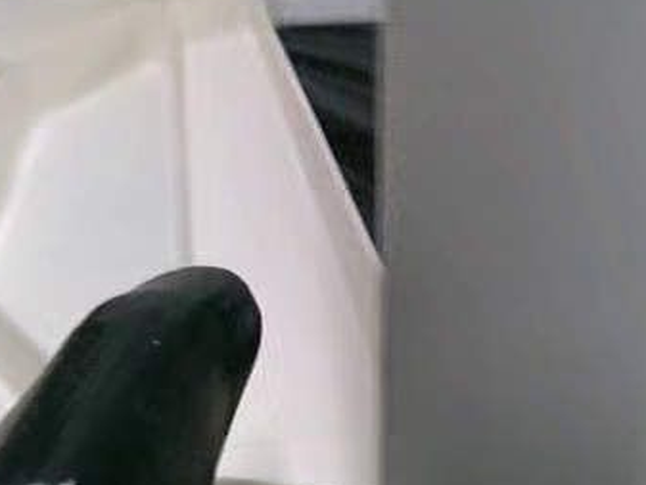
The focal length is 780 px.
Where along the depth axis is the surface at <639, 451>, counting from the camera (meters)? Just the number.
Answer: 0.073
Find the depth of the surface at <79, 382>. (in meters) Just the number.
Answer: 0.069
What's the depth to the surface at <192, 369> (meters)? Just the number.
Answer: 0.081
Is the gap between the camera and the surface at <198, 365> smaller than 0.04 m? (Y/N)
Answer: N
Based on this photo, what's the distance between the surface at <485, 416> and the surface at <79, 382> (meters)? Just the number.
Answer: 0.036
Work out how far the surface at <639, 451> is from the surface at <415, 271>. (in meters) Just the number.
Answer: 0.029
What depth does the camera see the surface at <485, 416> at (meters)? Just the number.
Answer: 0.070
